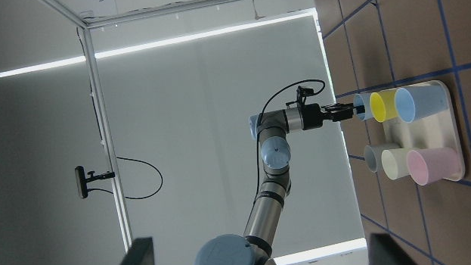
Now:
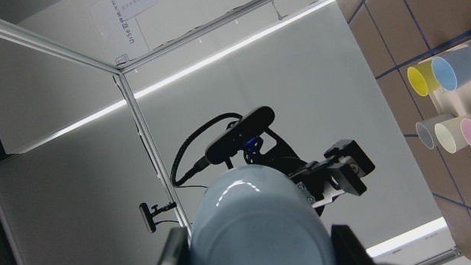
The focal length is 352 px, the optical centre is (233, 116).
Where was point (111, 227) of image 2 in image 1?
[35, 186]
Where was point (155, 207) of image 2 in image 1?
[91, 173]
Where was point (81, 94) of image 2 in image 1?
[33, 40]
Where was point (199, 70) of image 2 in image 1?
[166, 47]
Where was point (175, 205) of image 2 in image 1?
[113, 175]
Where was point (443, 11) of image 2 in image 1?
[416, 48]
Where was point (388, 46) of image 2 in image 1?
[355, 69]
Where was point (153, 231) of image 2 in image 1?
[84, 197]
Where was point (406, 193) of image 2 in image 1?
[333, 210]
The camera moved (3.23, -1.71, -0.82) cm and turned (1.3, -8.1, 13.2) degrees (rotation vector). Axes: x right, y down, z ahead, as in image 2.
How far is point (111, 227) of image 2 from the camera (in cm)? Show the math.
Same point in image 1: (35, 186)
Lens distortion: small
Without the rotation = (35, 186) rotated by (-1.3, 8.1, -13.2) degrees = (115, 225)
Shift in x = 115 − 111 = 4 px, too small to triangulate
Estimated depth ≈ 264.9 cm
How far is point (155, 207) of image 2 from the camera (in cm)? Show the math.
Same point in image 1: (91, 173)
Lens distortion: small
Without the rotation = (91, 173) rotated by (-1.3, 8.1, -13.2) degrees = (162, 203)
Shift in x = 162 − 155 = 7 px, too small to triangulate
Estimated depth ≈ 141.6 cm
